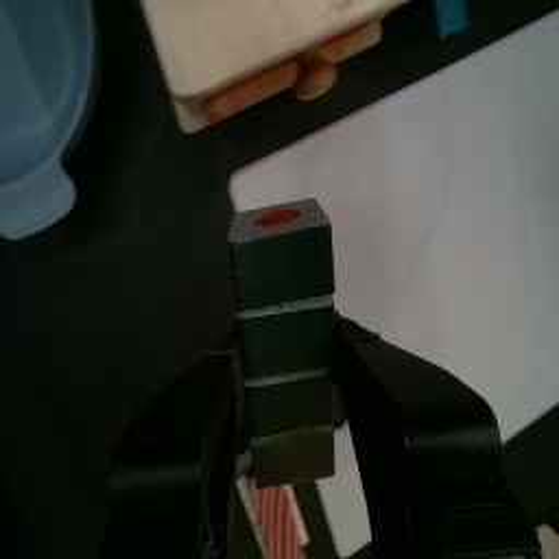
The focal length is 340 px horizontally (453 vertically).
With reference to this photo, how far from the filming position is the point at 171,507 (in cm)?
7.0

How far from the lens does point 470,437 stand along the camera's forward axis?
7.2 centimetres

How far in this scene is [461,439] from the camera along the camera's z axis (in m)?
0.07

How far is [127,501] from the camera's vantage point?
6.9 centimetres

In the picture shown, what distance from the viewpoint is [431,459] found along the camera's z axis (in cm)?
7.1

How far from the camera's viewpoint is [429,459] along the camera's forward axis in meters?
0.07

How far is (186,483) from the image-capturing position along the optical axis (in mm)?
70

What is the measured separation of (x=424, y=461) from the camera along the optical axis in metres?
0.07

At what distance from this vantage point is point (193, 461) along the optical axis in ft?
0.23
